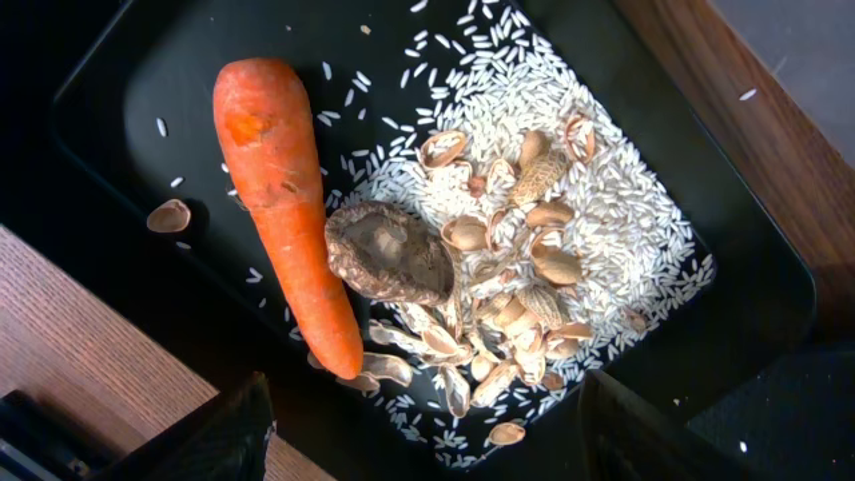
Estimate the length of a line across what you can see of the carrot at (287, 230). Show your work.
Real size: about 11.5 cm
Edge pixels: (249, 59), (315, 356)
Size in the image = sqrt((315 - 249)^2 + (356 - 59)^2) = 304 px
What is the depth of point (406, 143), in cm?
17.4
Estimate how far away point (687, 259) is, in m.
0.192
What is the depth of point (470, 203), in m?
0.174
